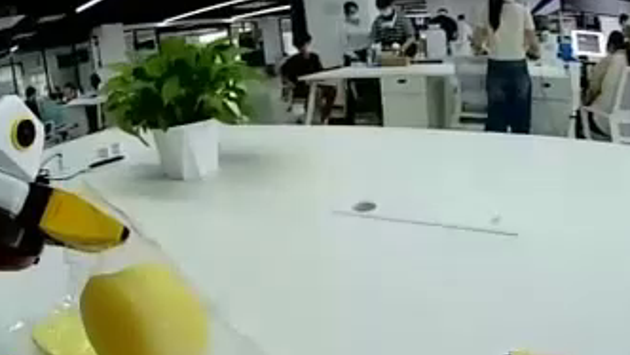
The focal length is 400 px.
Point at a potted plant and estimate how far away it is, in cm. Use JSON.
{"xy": [173, 95], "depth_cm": 77.3}
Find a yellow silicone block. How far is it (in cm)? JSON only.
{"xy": [143, 317], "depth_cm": 18.8}
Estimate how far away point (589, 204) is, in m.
0.49
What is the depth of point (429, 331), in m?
0.34
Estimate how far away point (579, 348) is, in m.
0.26
